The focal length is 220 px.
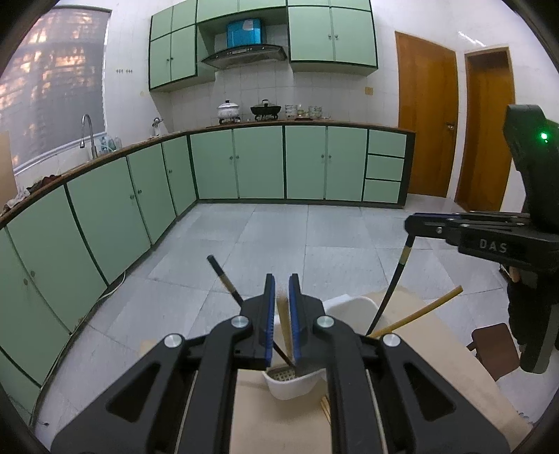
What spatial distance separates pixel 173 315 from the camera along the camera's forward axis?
3.070 feet

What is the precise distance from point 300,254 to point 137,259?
1194 mm

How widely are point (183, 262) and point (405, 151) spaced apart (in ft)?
6.621

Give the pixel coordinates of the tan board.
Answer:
[279,426]

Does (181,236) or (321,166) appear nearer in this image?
(181,236)

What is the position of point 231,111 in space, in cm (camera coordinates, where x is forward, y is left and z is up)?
(186.4, 49.4, 116.5)

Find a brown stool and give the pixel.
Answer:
(493, 349)

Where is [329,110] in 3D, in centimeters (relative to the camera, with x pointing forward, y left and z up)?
(202.7, -51.8, 128.4)

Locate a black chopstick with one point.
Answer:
(391, 283)

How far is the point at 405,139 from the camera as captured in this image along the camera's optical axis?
1.561 meters

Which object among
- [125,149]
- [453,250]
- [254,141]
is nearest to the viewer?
[125,149]

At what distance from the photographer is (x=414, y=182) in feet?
7.428

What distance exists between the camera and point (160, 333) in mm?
829

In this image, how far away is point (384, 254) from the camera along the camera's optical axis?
132.1cm

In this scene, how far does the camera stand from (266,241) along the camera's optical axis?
4.978 feet

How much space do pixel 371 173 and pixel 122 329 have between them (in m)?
2.186

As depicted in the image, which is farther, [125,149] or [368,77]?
[368,77]

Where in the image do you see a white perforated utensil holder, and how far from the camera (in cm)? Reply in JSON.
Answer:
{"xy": [289, 388], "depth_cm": 17.8}

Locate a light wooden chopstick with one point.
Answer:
[284, 324]

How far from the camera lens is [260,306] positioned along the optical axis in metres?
0.092

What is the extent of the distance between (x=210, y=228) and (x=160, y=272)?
23.36 inches

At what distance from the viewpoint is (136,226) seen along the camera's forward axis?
4.049 feet
